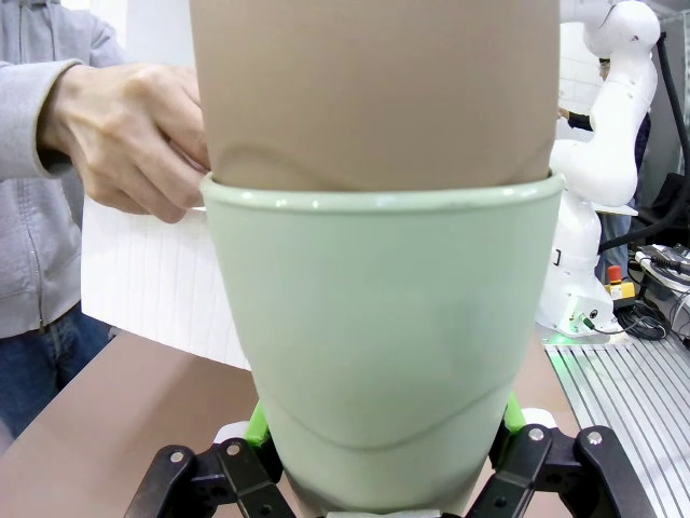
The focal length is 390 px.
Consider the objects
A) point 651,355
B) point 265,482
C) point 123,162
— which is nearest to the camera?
point 265,482

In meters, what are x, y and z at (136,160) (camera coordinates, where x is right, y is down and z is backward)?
(-0.108, -0.054, -0.176)

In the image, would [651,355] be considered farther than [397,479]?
Yes

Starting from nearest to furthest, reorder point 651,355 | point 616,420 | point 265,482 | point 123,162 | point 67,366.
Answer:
point 265,482 → point 123,162 → point 616,420 → point 67,366 → point 651,355

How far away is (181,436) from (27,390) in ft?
1.44

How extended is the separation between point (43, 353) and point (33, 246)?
193mm

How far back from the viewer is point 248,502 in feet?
0.25

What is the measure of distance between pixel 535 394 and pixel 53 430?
0.55 meters

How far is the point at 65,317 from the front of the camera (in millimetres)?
578

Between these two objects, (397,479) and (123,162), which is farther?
(123,162)

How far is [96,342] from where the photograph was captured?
655 millimetres

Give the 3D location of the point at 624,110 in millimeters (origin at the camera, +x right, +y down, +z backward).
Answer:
(514, -287, -552)

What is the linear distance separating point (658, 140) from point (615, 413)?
3.64 m

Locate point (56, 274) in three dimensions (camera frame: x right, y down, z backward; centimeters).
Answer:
(-50.0, 1.5, -54.7)

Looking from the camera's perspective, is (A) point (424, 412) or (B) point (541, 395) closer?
(A) point (424, 412)

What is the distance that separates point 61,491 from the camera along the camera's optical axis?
251 mm

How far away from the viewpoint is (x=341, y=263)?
0.202 feet

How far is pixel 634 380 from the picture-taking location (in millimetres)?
598

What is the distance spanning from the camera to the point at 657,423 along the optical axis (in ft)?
1.57

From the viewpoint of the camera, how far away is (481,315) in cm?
6.7

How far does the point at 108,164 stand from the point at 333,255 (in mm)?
176

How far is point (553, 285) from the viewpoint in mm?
758

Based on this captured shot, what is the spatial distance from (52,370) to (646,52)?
49.91 inches
